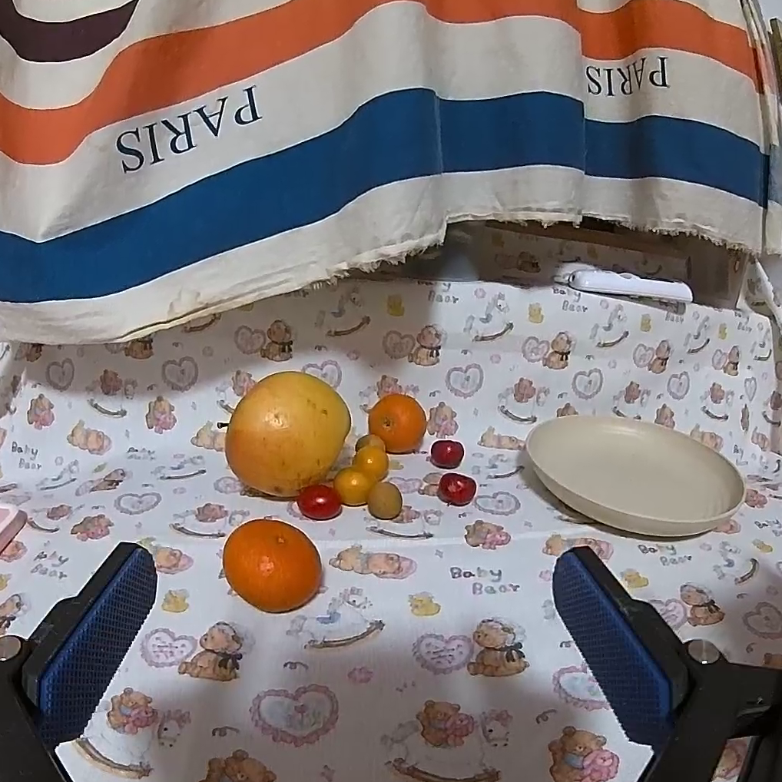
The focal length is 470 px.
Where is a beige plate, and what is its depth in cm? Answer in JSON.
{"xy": [641, 478], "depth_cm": 33.8}
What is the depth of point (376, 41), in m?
0.26
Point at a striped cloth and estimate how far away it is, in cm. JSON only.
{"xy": [124, 117], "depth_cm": 28.5}
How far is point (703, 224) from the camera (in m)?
0.33
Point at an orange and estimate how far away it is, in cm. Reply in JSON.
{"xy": [270, 561], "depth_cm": 21.3}
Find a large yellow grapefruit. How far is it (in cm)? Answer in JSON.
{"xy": [286, 433], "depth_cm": 29.6}
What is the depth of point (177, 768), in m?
0.13
